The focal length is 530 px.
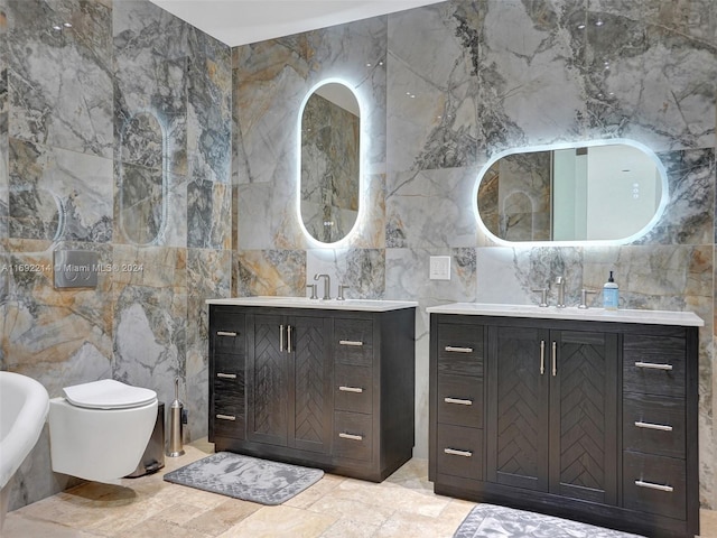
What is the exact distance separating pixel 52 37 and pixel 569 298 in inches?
119

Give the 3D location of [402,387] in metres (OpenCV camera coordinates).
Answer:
(0.26, 0.69, 3.11)

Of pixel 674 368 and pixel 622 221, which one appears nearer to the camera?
pixel 674 368

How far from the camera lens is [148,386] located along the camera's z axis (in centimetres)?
329

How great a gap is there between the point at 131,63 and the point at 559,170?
2567 mm

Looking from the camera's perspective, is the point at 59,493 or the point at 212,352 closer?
the point at 59,493

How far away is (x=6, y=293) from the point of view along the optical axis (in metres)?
2.50

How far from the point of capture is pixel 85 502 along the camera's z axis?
8.60ft

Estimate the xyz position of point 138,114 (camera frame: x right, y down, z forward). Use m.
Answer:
(-1.34, -0.94, 3.23)

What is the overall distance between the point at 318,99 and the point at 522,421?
2.42 m

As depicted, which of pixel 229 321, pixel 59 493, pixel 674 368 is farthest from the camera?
pixel 229 321

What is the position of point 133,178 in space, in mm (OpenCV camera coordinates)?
(-1350, -542, 3188)

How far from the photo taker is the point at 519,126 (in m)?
3.03

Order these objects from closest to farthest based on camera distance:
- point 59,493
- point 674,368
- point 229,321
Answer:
point 674,368 → point 59,493 → point 229,321

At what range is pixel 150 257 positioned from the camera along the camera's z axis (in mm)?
3299

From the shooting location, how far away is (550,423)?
2.45 meters

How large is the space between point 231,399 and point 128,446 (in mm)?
825

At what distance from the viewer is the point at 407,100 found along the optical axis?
334 cm

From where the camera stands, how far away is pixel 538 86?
9.80 ft

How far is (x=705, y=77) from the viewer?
8.65 ft

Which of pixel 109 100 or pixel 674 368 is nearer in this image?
pixel 674 368

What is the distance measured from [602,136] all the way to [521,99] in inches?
19.5

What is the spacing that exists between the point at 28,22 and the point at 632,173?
3110mm
